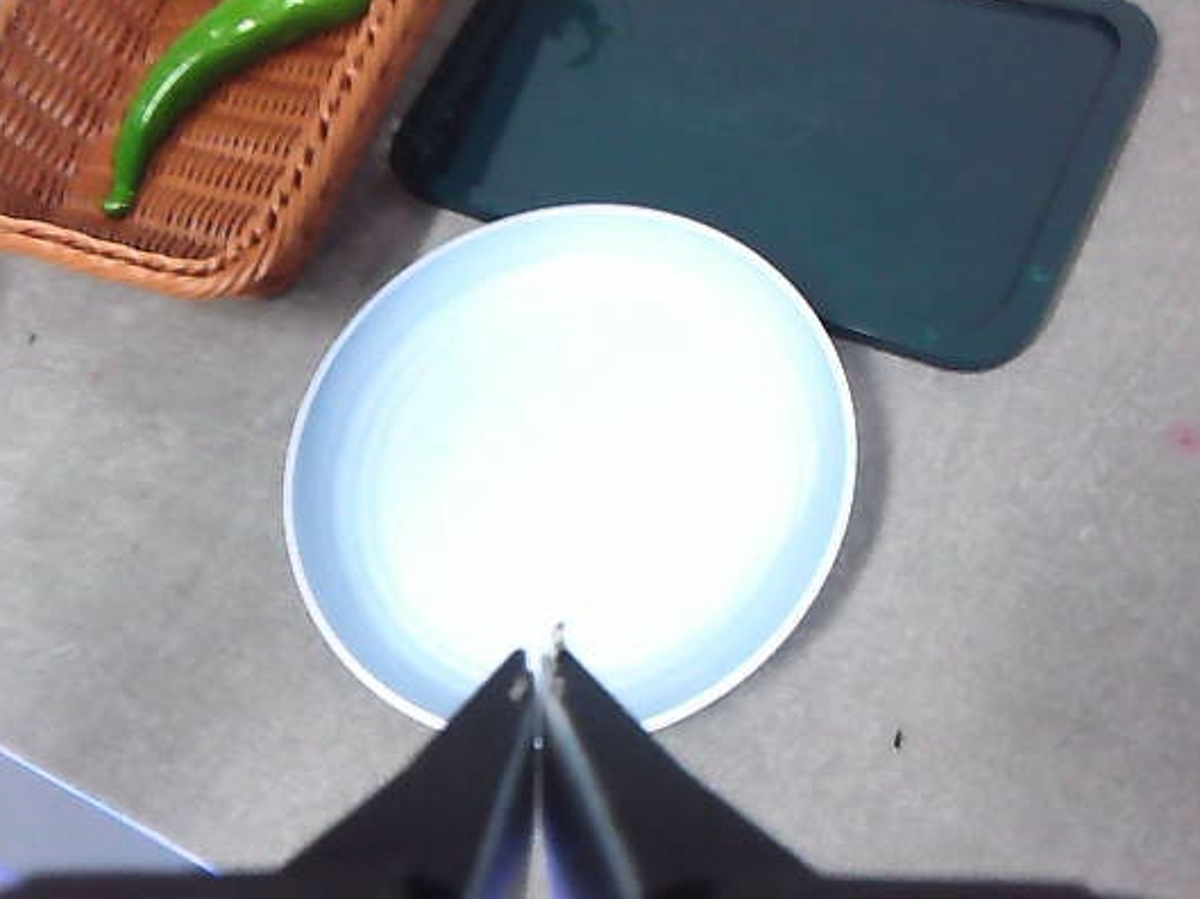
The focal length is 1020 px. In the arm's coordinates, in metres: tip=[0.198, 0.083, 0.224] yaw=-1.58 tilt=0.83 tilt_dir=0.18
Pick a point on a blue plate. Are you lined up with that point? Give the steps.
Blue plate: at (568, 448)
Spot straight below the gripper: (681, 873)
Error right in the picture ≈ -0.033 m
Error up in the picture ≈ 0.146 m
Picture right, in the arm's axes = (cos(yaw), sin(yaw)) = (cos(-1.58), sin(-1.58)) = (-0.009, -1.000)
Picture up, in the arm's axes = (-sin(yaw), cos(yaw)) = (1.000, -0.009)
Move = error right × picture right + error up × picture up = -0.033 × (-0.009, -1.000) + 0.146 × (1.000, -0.009) = (0.146, 0.032) m
Target = tip + move = (0.198, 0.083) + (0.146, 0.032) = (0.344, 0.115) m
Length of the move = √(0.146² + 0.032²) = 0.149 m
Lined up (within 0.02 m)? 0.149 ≥ 0.02, so no
